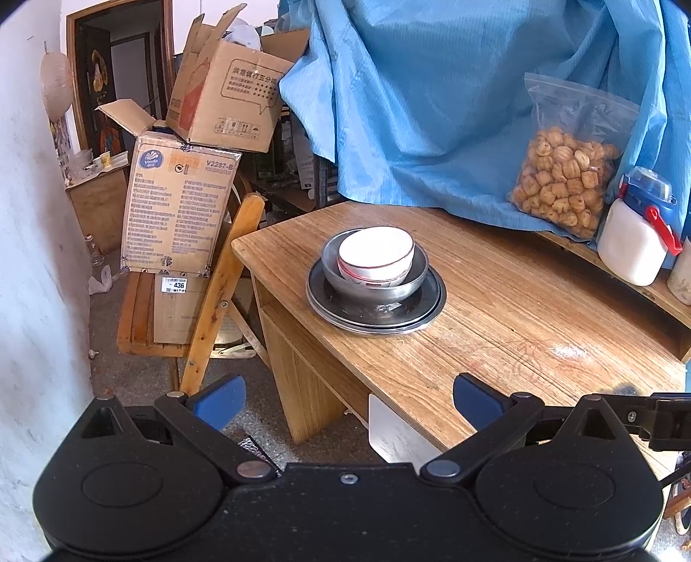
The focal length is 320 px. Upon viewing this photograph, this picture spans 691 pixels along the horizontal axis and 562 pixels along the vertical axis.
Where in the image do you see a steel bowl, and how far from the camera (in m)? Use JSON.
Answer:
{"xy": [380, 294], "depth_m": 0.339}

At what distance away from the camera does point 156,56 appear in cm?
261.8

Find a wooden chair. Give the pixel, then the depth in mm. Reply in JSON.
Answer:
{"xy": [216, 294], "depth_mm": 669}

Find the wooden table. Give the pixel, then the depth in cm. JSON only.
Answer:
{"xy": [496, 328], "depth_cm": 36.5}

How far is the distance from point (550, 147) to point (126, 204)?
740 mm

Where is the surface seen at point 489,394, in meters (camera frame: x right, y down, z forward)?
(0.052, 0.036, 0.109)

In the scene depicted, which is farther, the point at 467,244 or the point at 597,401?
the point at 467,244

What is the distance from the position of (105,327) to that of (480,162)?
1.796 metres

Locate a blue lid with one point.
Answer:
(650,196)

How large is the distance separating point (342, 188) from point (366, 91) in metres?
0.201

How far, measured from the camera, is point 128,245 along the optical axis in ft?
1.737

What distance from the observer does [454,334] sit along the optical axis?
0.358 m

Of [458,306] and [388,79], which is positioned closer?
[458,306]

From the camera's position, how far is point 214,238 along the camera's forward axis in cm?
61.6

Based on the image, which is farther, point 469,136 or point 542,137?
point 469,136

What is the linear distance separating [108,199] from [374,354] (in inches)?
91.70

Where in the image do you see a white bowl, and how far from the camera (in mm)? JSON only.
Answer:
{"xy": [375, 253], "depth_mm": 356}

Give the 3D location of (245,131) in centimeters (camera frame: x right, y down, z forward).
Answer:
(-19.3, -30.9, 51.9)

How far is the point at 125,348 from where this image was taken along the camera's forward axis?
686 millimetres

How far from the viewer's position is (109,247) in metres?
1.894

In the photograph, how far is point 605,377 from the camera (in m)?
0.293

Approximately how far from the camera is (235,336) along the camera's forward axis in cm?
82.1
